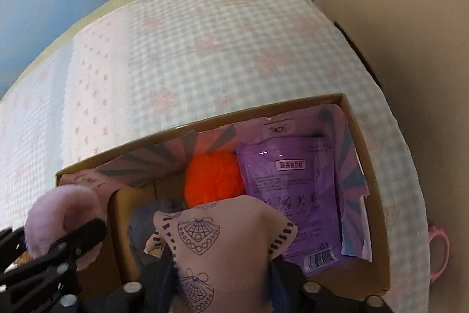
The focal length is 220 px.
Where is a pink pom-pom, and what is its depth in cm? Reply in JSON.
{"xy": [56, 225], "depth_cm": 13.1}
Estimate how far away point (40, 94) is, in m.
0.386
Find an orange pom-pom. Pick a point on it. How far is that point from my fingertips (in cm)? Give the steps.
Where the fingertips would meet: at (221, 250), depth ≈ 12.9 cm
Orange pom-pom: at (212, 174), depth ≈ 20.3 cm
Forward = object depth − fingertip depth = 20.3 − 12.9 = 7.4 cm
Right of the fingertips ≈ -0.8 cm
Down from the fingertips ≈ -4.9 cm
Distance = √(forward² + right² + down²) = √(7.4² + (-0.8)² + (-4.9)²) = 8.9 cm
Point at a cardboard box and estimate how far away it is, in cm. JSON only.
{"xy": [96, 282], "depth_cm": 21.7}
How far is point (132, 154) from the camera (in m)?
0.194
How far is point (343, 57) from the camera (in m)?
0.241
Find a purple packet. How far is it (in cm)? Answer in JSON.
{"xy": [286, 173], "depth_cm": 19.7}
